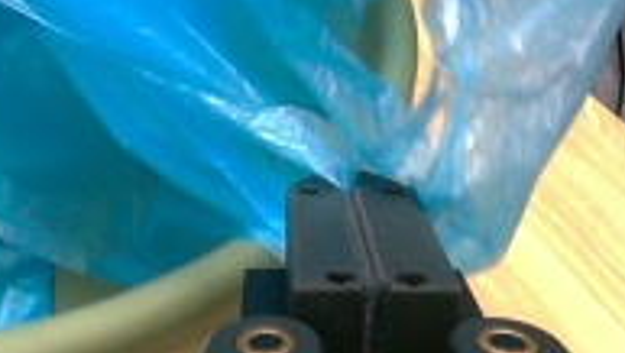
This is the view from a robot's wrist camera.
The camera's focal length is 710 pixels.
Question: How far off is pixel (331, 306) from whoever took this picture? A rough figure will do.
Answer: About 8 cm

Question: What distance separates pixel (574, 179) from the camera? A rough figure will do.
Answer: About 45 cm

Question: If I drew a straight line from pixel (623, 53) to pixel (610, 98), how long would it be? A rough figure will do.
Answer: About 20 cm

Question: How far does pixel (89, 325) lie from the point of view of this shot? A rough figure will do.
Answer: About 8 cm

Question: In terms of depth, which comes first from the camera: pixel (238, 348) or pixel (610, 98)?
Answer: Pixel (238, 348)

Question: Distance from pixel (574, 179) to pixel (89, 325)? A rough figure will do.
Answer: About 41 cm

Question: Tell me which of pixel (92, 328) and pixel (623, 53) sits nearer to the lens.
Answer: Pixel (92, 328)

